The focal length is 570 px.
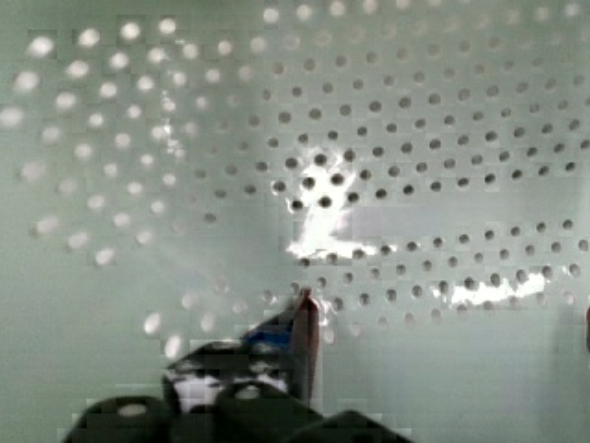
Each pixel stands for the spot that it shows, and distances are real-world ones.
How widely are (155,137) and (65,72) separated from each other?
0.118ft

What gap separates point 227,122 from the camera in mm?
187

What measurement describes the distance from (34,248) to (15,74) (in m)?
0.057

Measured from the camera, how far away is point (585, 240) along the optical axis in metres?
0.178

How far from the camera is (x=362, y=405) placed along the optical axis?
0.616 ft

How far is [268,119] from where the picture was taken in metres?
0.187

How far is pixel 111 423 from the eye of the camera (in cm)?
9.6

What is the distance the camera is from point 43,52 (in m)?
0.191

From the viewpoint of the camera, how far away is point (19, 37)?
19.1cm

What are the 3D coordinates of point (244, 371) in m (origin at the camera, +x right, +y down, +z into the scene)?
(-0.010, 0.030, 0.114)

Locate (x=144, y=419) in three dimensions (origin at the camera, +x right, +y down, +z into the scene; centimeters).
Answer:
(-2.5, 3.3, 9.6)

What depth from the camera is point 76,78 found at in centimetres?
19.0

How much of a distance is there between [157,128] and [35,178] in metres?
0.043

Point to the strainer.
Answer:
(401, 139)
